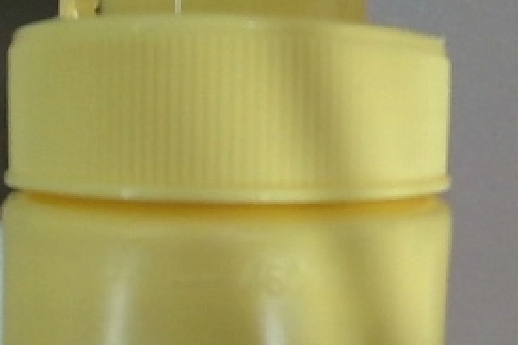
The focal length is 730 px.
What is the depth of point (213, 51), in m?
0.07
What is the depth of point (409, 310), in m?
0.09
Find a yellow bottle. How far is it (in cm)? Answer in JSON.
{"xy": [226, 227], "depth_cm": 7.6}
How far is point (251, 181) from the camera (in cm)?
7.6
